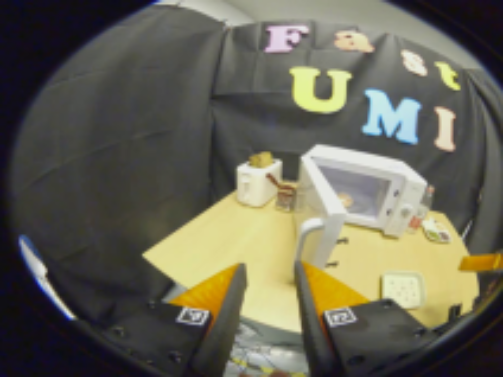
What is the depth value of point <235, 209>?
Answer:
about 70.9 cm
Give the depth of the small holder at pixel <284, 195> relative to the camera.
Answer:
about 67.5 cm
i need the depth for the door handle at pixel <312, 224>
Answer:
about 26.8 cm
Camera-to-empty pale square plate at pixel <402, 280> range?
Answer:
about 28.8 cm
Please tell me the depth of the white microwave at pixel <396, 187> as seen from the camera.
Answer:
about 43.0 cm
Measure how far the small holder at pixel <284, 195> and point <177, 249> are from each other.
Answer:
about 44.8 cm
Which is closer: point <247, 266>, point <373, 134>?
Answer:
point <247, 266>
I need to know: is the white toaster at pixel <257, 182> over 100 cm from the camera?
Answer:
no
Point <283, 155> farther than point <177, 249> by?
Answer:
about 53.0 cm
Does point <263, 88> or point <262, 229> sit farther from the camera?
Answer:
point <263, 88>
